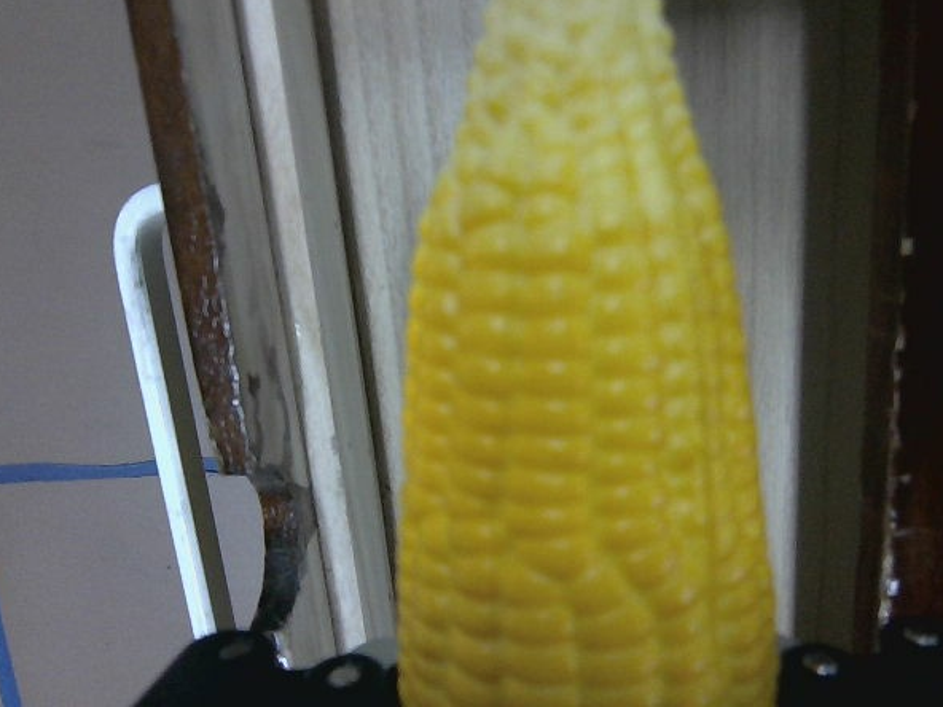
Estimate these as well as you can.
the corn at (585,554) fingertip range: 6.8 cm
